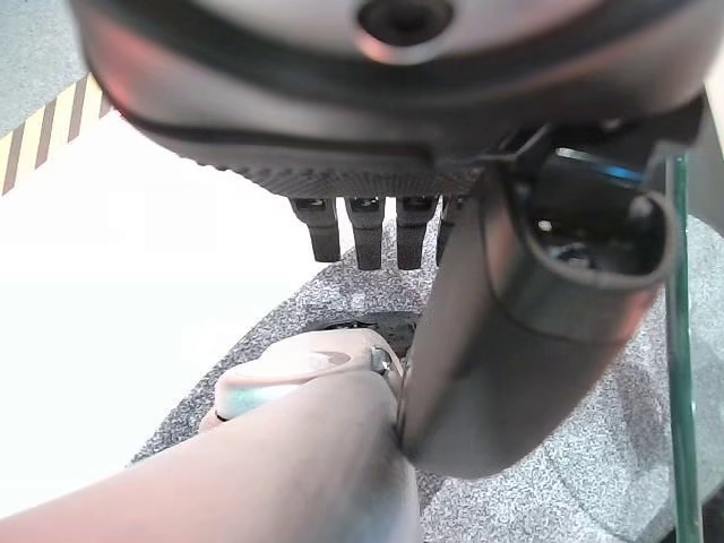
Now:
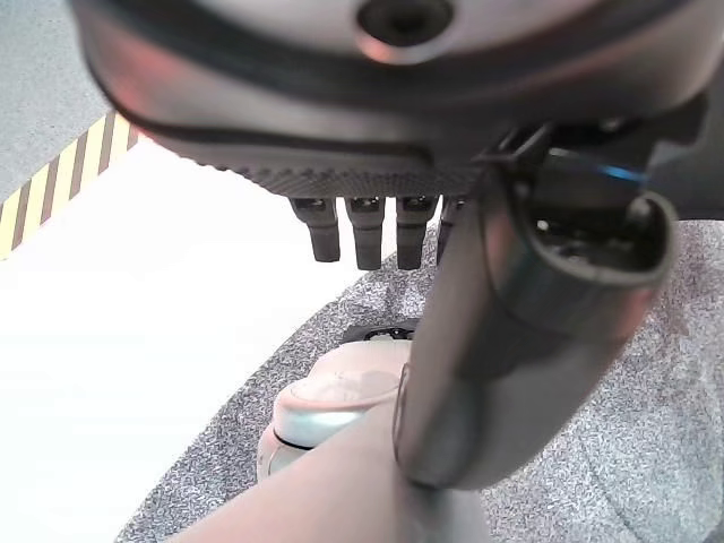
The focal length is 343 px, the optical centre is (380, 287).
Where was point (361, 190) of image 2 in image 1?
on the gripper
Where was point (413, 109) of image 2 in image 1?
on the gripper
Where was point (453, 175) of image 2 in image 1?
on the gripper
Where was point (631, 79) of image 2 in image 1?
on the gripper
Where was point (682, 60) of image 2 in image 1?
on the gripper
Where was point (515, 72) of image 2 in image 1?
on the gripper
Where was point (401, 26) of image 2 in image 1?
on the gripper
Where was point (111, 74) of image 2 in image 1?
on the gripper
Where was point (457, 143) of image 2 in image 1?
on the gripper
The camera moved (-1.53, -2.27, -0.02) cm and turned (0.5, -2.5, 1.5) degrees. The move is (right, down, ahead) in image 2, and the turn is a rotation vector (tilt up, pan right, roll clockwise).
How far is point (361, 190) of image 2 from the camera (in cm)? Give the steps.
Same point in image 1: it moves with the camera, so can't triangulate
Estimated depth ≈ 8.6 cm
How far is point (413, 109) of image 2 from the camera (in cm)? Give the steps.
Same point in image 1: it moves with the camera, so can't triangulate
Estimated depth ≈ 5.2 cm
